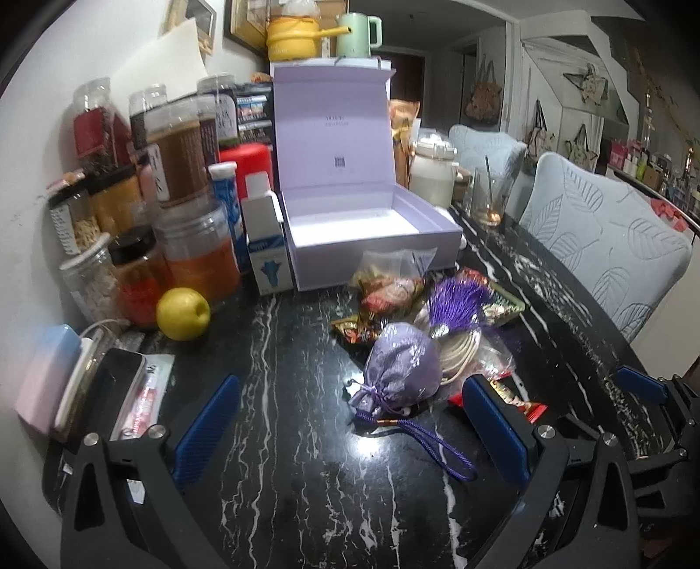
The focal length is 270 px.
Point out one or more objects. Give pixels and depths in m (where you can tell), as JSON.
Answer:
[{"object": "lilac drawstring pouch", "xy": [403, 372], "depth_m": 0.180}, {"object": "purple tassel", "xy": [460, 300], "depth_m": 0.232}, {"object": "phone", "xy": [114, 390]}, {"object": "yellow apple", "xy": [183, 314], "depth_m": 0.219}, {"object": "open lilac box", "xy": [368, 232]}, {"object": "coiled cream cord", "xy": [457, 352]}]

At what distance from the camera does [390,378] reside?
18.3 cm

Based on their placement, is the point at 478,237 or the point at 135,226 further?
the point at 478,237

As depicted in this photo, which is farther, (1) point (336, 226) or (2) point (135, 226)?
(1) point (336, 226)

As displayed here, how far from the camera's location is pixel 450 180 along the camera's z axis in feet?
1.543

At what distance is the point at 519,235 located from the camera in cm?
47.4

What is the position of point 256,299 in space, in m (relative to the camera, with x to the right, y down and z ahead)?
(-0.108, 0.004, 0.300)

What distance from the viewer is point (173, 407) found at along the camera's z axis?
0.183 meters

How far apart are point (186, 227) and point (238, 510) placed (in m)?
0.246

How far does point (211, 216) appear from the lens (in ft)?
0.766

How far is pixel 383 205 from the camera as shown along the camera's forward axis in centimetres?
50.7

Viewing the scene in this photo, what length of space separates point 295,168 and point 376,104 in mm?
209

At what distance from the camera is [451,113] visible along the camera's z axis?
260.3 cm

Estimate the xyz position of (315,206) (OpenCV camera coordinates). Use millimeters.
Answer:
(-61, -165, 473)

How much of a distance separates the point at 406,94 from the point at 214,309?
4113 mm

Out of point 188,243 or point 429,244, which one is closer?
point 188,243

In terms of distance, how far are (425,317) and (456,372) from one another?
0.056m

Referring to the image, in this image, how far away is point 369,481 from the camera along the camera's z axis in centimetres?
15.3
